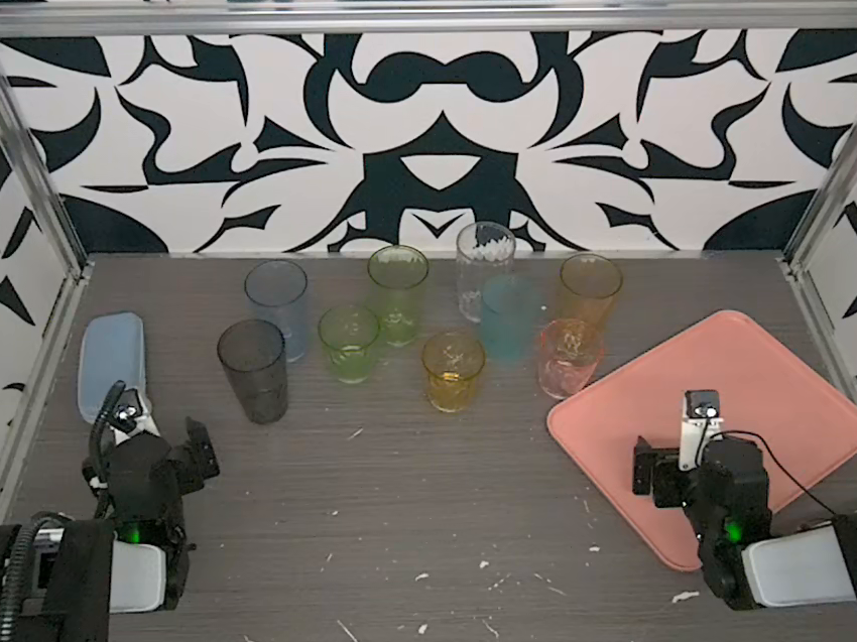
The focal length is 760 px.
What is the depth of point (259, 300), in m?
1.005
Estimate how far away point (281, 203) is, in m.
1.213
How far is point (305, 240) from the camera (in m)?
1.269
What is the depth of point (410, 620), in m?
0.873
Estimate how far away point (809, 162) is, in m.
1.160
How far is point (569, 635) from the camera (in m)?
0.862
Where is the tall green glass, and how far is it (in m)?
(397, 273), 1.039 m
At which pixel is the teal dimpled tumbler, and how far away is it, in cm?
(511, 312), 104.7 cm
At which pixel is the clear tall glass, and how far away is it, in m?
(487, 255), 1.136 m
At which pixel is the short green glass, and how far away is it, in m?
(350, 347), 1.115 m
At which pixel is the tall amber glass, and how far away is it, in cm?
(590, 284), 102.3 cm
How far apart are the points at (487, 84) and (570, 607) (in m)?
0.691
